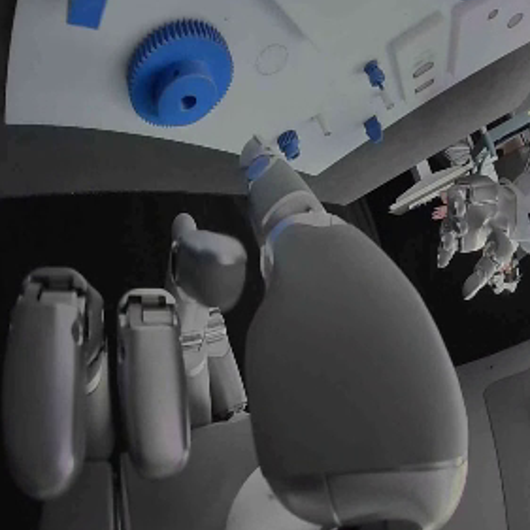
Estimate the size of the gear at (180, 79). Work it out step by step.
Actual size ≈ 4.6 cm
Edges: (180, 21), (180, 125)
Size in pixels = 125 − 21 = 104 px
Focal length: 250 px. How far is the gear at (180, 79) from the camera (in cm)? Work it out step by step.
Distance = focal length × actual size / size in pixels = 250 × 4.6 / 104 = 11.1 cm
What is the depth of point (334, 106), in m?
0.222
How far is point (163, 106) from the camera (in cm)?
11.7
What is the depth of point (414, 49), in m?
0.155
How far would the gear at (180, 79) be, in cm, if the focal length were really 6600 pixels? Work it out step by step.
Distance = focal length × actual size / size in pixels = 6600 × 4.6 / 104 = 291.9 cm
